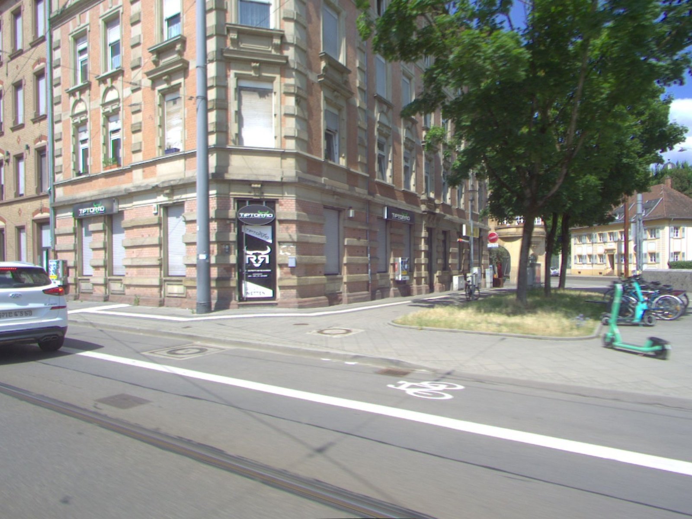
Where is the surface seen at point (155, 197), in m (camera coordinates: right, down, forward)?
(-6.60, -2.06, 15.16)

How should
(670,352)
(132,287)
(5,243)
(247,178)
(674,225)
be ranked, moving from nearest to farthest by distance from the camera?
(670,352) < (247,178) < (132,287) < (5,243) < (674,225)

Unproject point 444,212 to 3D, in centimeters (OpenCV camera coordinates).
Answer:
(595, -269, 2528)

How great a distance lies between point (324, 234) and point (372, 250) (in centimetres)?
327

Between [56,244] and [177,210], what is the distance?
26.8ft

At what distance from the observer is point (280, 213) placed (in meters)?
13.7

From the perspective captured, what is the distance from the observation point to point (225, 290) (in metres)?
13.4

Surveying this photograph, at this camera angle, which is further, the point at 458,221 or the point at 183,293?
the point at 458,221

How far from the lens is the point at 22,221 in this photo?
21.1 metres

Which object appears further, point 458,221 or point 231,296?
point 458,221

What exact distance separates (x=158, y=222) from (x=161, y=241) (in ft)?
1.99

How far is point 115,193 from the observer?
53.8 ft

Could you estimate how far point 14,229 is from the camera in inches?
848

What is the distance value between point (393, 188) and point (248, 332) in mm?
11952

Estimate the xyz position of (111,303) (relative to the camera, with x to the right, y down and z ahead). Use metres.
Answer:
(-8.55, 1.57, 15.99)

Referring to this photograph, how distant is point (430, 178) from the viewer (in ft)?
78.5

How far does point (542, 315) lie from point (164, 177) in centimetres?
1275

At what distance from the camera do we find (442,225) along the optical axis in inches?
981

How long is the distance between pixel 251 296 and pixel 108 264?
717 centimetres

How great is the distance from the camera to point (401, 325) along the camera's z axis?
10482 millimetres

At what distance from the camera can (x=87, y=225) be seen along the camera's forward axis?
18.5 metres

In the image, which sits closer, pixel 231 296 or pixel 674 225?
pixel 231 296

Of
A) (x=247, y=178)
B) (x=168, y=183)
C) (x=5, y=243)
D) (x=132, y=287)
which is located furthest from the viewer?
(x=5, y=243)
